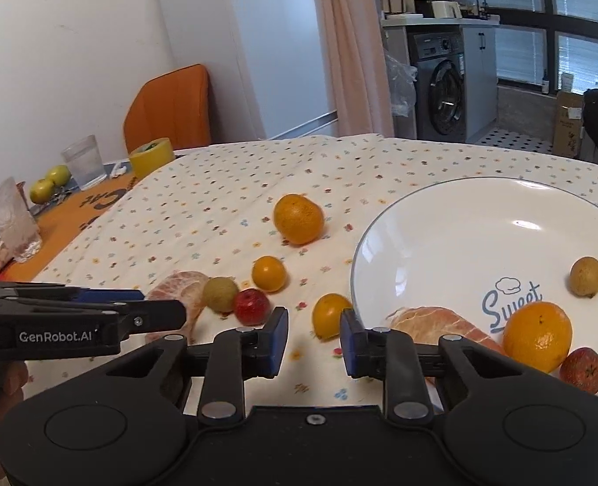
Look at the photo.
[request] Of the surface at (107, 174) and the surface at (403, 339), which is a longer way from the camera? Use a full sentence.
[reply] Of the surface at (107, 174) and the surface at (403, 339), the more remote from the camera is the surface at (107, 174).
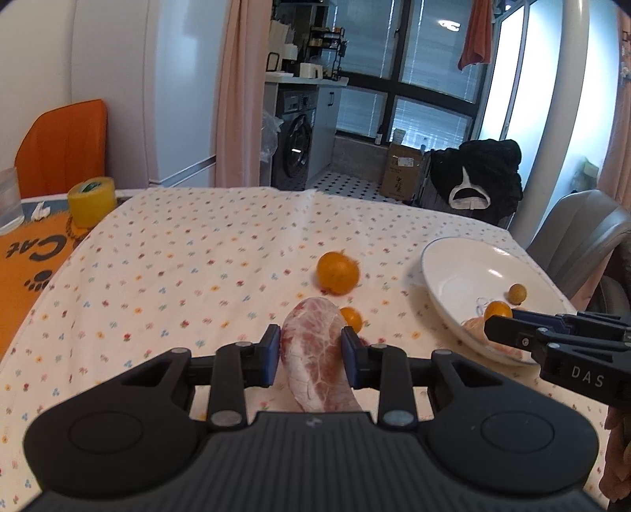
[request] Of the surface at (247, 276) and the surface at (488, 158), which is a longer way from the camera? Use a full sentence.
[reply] Of the surface at (247, 276) and the surface at (488, 158), the more remote from the camera is the surface at (488, 158).
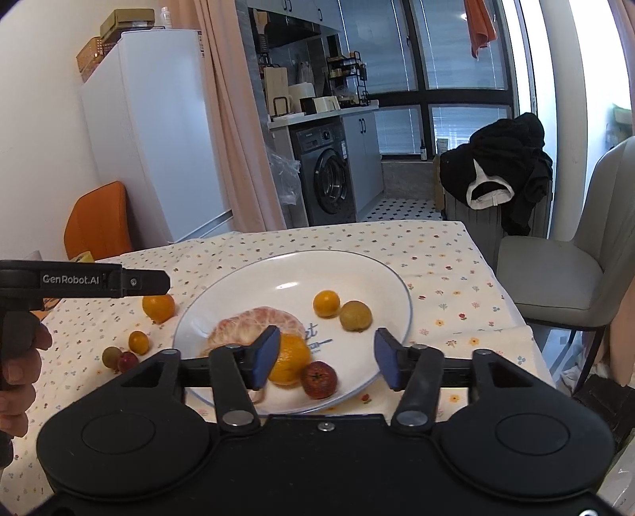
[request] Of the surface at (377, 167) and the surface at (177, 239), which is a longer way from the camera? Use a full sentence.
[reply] Of the surface at (377, 167) and the surface at (177, 239), the more remote from the camera is the surface at (377, 167).
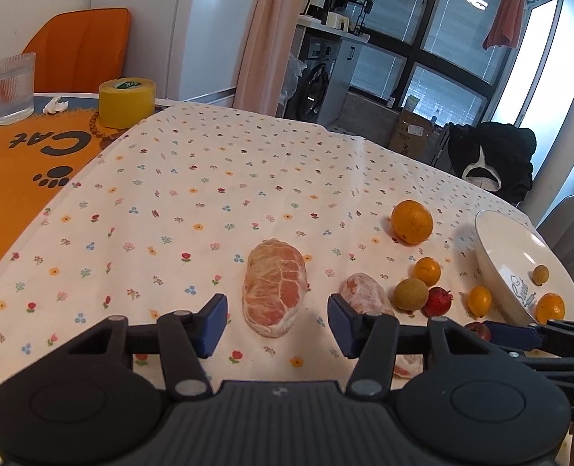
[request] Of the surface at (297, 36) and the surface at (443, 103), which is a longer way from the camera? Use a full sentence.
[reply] Of the surface at (297, 36) and the surface at (443, 103), the more remote from the camera is the surface at (443, 103).
